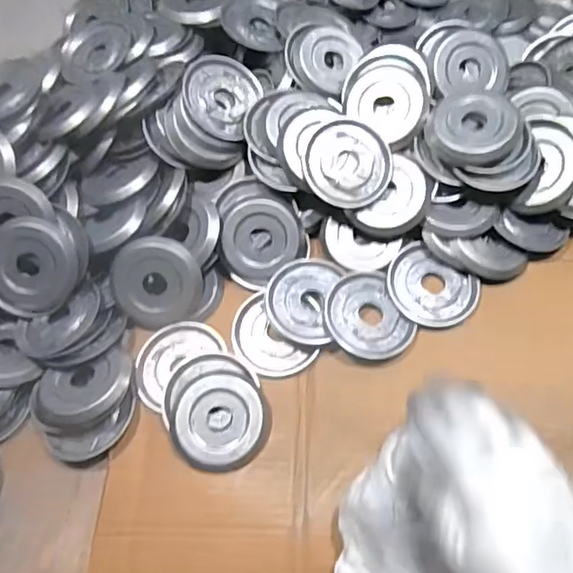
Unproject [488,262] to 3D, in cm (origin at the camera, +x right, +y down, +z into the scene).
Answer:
(19.2, -2.3, 52.7)

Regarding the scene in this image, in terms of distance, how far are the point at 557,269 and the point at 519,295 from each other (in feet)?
0.161

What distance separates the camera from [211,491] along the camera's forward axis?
1.614 feet

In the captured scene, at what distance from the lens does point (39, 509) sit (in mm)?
505

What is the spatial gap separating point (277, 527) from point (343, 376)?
13.9cm

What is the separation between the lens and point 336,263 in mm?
544

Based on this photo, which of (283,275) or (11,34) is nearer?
(283,275)

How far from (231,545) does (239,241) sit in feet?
0.892

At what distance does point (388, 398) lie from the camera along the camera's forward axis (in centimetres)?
49.5

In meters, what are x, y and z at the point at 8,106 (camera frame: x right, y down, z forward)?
(-0.271, -0.176, 0.558)

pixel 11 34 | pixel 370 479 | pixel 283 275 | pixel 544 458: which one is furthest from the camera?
pixel 11 34

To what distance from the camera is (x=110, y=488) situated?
19.46 inches

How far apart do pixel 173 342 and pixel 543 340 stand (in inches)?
13.49

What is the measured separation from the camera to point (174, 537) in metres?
0.482

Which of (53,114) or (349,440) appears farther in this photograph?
(53,114)

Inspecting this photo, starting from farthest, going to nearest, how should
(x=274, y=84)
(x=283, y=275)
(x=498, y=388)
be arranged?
1. (x=274, y=84)
2. (x=283, y=275)
3. (x=498, y=388)

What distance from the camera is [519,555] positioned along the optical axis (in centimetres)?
32.4

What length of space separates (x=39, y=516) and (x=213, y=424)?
0.171 m

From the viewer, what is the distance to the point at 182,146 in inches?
21.88

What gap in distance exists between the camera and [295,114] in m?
0.546

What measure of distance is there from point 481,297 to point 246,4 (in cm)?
41.9

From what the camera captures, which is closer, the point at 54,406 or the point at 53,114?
the point at 54,406

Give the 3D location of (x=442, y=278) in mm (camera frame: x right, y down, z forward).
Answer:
(150, -7, 532)
